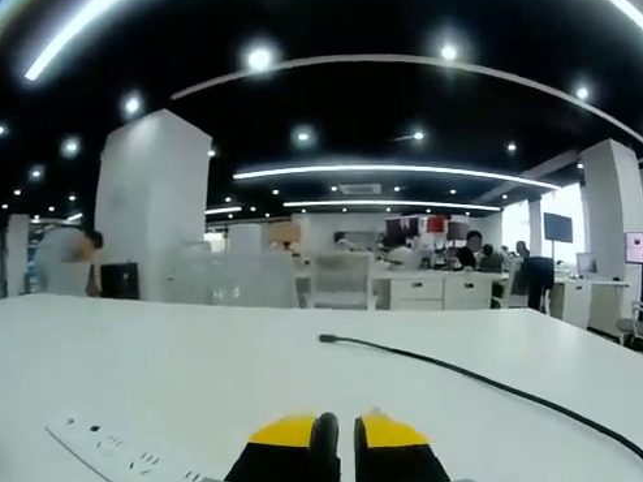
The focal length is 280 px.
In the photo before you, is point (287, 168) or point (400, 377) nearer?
point (400, 377)

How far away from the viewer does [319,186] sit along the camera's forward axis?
518.4 cm

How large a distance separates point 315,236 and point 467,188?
3337mm

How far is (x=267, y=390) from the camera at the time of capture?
0.862 ft

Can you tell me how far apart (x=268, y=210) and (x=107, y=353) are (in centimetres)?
502.8

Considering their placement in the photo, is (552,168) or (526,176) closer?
(552,168)

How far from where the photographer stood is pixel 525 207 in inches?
197.29

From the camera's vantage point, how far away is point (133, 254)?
2.275m

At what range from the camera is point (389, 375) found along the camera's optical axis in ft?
0.973

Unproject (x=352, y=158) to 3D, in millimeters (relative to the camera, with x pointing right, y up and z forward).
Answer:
(545, 1540, 4926)

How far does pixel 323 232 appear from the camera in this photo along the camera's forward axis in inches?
222.38

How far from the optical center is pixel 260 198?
522.6 centimetres

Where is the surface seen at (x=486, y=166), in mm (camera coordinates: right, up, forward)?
(3096, 1553, 4490)

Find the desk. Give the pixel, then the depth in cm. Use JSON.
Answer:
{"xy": [241, 357], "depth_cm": 36.3}

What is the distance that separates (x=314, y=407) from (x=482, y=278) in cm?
204.6

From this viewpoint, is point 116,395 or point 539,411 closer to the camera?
point 539,411

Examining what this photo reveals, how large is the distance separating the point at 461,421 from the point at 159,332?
534 millimetres

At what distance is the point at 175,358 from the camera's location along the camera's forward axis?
0.337 metres
